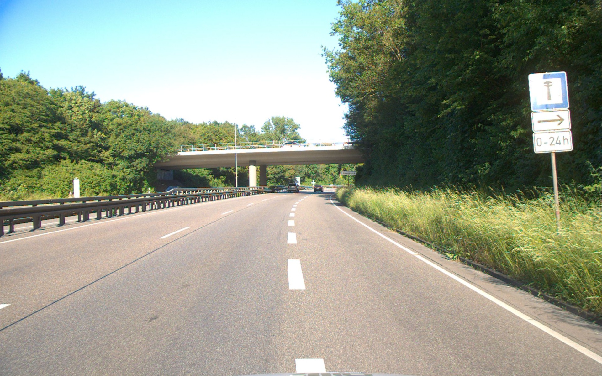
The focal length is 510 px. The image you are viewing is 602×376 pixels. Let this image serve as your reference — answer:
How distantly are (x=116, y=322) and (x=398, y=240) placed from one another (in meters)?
9.92

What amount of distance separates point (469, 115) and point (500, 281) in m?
14.0

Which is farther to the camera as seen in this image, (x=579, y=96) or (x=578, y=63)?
(x=578, y=63)

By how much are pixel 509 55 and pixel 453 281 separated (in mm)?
8892

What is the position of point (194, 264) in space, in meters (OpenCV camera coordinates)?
(-2.11, 1.44, 9.60)

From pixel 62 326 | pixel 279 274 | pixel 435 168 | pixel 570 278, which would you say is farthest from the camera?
pixel 435 168

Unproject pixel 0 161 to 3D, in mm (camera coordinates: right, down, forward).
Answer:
(-36792, -2657, 61005)

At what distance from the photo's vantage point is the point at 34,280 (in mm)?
7773

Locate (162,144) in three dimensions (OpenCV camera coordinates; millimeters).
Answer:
(-22034, -5895, 77829)

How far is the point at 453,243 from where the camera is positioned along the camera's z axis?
11948 millimetres

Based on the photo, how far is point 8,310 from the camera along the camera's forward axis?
601 centimetres

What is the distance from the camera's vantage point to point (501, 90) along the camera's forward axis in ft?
60.7

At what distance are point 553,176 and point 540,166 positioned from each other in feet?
4.39

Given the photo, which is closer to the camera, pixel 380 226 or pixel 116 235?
pixel 116 235

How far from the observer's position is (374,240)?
1425 centimetres

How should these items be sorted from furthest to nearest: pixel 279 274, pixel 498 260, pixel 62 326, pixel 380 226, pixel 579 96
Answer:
pixel 380 226
pixel 579 96
pixel 498 260
pixel 279 274
pixel 62 326

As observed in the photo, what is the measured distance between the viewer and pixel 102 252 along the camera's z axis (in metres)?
11.1

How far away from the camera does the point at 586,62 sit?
12634 millimetres

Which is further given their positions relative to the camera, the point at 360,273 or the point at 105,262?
the point at 105,262

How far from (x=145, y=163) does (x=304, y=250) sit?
67502 mm

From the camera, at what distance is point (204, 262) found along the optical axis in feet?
32.5

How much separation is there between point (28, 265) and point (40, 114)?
64591mm

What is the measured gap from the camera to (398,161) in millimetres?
35053
